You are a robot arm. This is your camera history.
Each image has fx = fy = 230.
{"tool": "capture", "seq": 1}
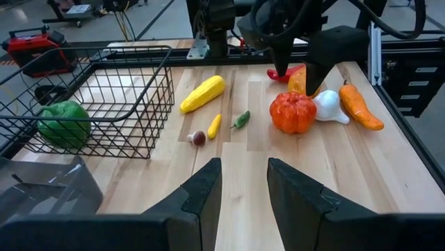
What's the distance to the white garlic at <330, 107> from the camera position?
401mm

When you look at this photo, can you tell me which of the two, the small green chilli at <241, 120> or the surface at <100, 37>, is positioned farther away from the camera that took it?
the surface at <100, 37>

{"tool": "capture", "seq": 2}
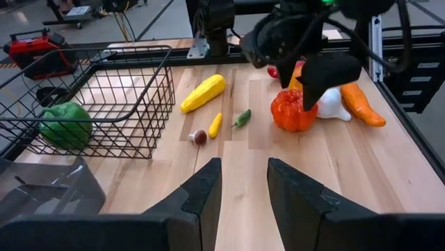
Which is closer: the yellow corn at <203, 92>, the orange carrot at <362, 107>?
the orange carrot

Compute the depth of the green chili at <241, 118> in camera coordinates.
433mm

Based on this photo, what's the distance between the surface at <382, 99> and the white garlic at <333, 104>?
134mm

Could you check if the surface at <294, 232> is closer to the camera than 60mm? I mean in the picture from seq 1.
no

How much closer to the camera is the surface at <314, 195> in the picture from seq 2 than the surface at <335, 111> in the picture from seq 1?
338mm

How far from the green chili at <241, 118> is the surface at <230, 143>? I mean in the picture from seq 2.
58mm

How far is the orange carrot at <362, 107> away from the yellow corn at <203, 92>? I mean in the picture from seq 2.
304mm

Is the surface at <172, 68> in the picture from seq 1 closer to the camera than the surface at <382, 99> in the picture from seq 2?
no

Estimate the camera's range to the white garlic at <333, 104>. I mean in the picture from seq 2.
399mm

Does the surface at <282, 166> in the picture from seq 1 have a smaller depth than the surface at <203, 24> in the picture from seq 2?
yes

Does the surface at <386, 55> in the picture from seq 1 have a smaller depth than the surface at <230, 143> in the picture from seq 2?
no

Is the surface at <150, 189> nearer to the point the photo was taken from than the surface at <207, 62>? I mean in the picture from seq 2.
yes

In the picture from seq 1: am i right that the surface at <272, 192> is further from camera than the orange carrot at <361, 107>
no

